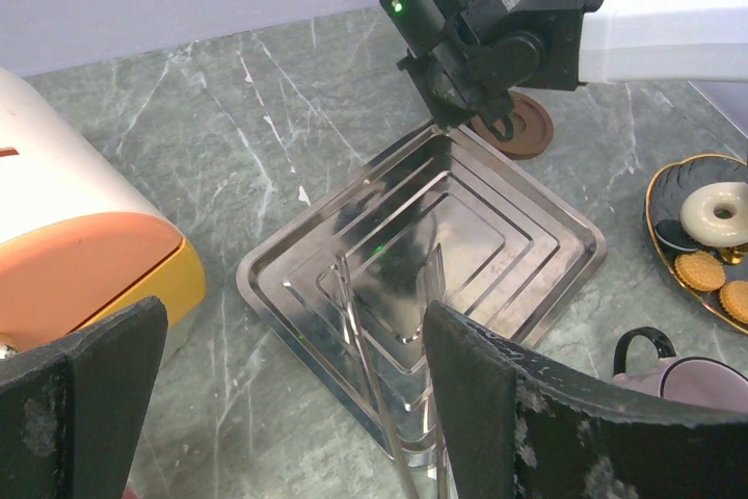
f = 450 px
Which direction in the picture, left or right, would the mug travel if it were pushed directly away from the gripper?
Right.
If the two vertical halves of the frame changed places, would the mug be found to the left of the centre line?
Yes.
